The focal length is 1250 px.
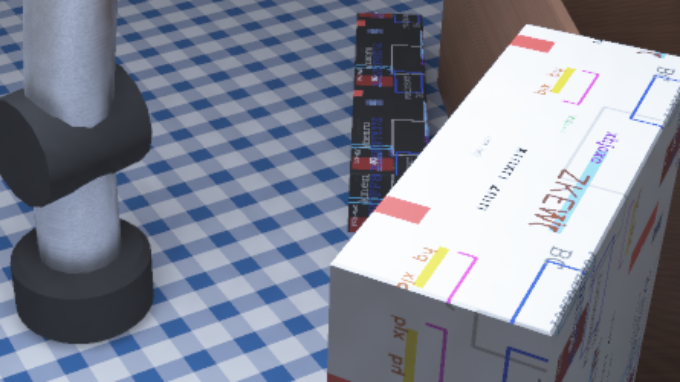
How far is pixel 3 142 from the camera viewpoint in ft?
1.831

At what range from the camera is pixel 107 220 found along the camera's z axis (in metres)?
0.586

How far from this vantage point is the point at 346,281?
0.331 m

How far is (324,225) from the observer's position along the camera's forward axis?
2.267 feet

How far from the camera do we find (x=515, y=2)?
0.602 m

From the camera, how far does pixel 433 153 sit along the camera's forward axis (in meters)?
0.376

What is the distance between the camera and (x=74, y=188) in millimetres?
560

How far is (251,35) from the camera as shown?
2.876 feet

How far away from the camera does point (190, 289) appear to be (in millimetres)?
640
